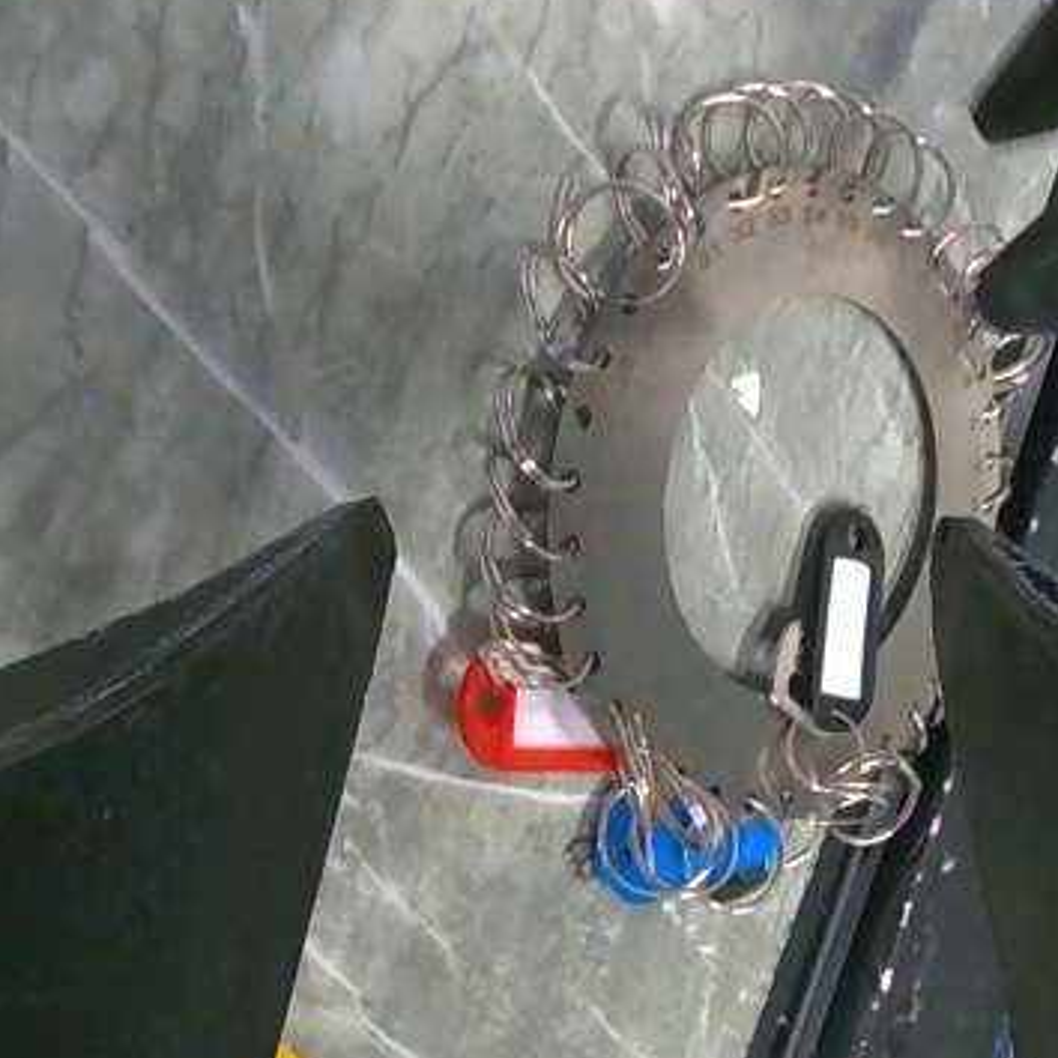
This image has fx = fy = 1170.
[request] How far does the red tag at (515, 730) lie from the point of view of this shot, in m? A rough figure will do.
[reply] approximately 0.21 meters
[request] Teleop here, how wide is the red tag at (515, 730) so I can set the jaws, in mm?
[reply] approximately 15 millimeters
